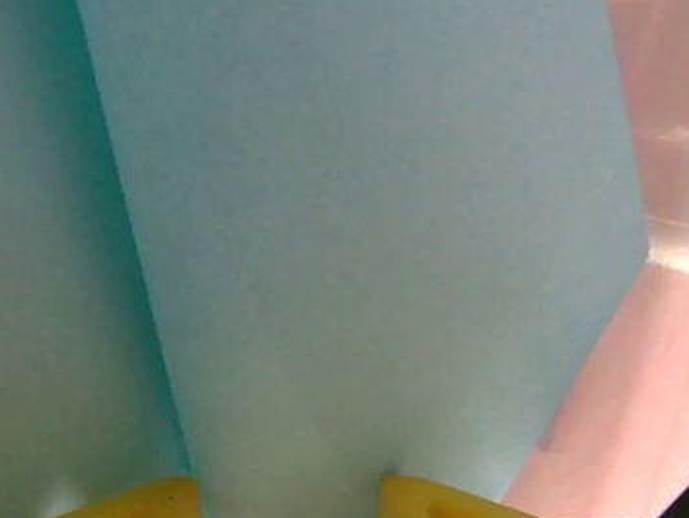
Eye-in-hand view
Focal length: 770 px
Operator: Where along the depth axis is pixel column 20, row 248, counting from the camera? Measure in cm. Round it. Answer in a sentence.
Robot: Relative to the camera, pixel column 20, row 248 sits at a depth of 7 centimetres.
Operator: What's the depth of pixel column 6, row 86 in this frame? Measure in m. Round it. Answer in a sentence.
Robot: Relative to the camera, pixel column 6, row 86 sits at a depth of 0.06 metres.
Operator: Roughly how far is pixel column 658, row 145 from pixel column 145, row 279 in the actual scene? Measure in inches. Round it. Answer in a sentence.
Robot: The distance from pixel column 658, row 145 to pixel column 145, row 279 is 8 inches.
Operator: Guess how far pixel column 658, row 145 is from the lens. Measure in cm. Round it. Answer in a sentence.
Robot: Along the camera's viewing axis, pixel column 658, row 145 is 23 centimetres out.
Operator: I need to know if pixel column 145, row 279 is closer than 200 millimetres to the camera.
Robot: yep
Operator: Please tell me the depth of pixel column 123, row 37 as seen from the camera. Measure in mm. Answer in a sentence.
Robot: Measured from the camera, pixel column 123, row 37 is 70 millimetres away.
